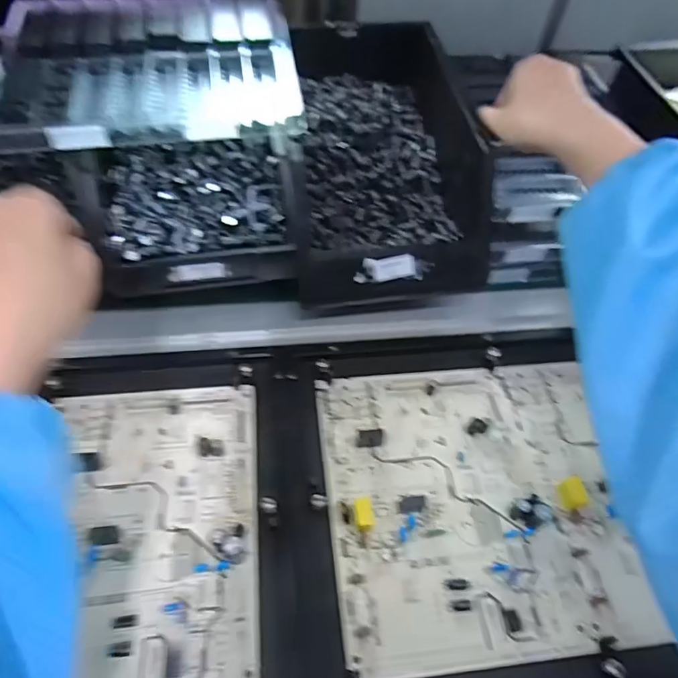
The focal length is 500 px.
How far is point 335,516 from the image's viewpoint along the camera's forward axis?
330 millimetres

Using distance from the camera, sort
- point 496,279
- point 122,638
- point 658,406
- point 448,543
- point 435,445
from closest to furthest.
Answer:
point 658,406
point 122,638
point 448,543
point 435,445
point 496,279

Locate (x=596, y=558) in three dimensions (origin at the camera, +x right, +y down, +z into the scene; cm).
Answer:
(16.7, 14.2, 32.2)

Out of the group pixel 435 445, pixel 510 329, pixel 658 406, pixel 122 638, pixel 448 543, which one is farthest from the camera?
pixel 510 329

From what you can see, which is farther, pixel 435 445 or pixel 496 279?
pixel 496 279

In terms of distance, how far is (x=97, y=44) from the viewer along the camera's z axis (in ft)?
1.249

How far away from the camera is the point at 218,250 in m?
0.380

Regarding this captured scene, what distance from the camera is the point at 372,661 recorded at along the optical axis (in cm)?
28.2

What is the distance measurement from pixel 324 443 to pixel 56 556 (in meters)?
0.195

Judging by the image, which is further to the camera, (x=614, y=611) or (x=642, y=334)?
(x=614, y=611)

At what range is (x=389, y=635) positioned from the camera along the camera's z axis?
0.953ft

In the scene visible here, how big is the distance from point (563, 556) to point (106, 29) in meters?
0.505

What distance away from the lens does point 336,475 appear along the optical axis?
1.145 feet

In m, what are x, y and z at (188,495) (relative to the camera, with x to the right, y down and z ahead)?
(-0.101, 0.105, 0.333)

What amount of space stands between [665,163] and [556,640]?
0.277 metres

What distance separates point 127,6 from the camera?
0.409 metres

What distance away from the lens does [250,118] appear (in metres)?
0.365

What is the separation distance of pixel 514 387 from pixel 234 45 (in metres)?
0.353

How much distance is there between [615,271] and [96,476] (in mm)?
345

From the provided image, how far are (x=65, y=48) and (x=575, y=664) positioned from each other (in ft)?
1.772

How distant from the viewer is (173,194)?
0.406 metres

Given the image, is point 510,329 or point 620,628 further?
point 510,329

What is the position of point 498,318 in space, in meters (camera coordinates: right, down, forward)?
(0.137, -0.018, 0.428)
